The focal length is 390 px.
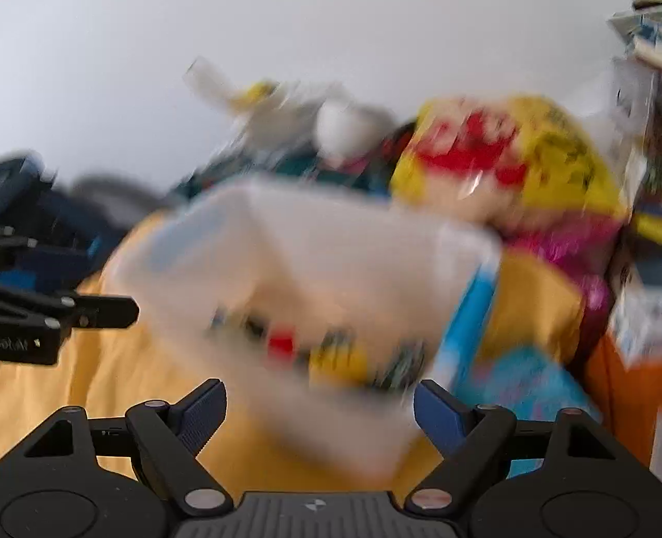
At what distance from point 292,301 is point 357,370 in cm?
13.7

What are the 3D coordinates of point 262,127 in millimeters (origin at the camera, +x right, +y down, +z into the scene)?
(-99, -210, 538)

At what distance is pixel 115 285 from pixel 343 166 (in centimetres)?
37.7

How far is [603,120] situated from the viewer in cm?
43.3

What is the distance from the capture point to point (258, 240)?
41.6 centimetres

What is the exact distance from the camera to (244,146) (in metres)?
0.578

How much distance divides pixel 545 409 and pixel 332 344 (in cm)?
20.8

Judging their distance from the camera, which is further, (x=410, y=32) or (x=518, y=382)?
(x=410, y=32)

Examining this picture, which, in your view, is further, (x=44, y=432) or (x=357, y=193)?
(x=357, y=193)

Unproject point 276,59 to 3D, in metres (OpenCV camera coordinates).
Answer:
(-0.094, -0.376, 0.612)

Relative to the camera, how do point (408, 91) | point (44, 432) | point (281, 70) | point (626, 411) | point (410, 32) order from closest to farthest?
1. point (44, 432)
2. point (626, 411)
3. point (410, 32)
4. point (408, 91)
5. point (281, 70)

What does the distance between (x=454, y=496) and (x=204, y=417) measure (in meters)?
0.076

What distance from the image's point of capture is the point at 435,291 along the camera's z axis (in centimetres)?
32.6

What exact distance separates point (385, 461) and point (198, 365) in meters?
0.173

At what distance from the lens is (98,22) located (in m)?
0.661

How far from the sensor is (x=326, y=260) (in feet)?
1.267

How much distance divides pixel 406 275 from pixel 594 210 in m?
0.202

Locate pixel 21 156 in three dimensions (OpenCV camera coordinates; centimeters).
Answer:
(-81.3, -31.7, 74.5)

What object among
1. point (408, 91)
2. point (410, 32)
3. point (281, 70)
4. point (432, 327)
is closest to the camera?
point (432, 327)

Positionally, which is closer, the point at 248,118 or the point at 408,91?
the point at 248,118

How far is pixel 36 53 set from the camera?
30.31 inches

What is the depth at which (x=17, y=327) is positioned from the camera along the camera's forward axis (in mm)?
131

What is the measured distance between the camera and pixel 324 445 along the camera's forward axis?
25.5cm
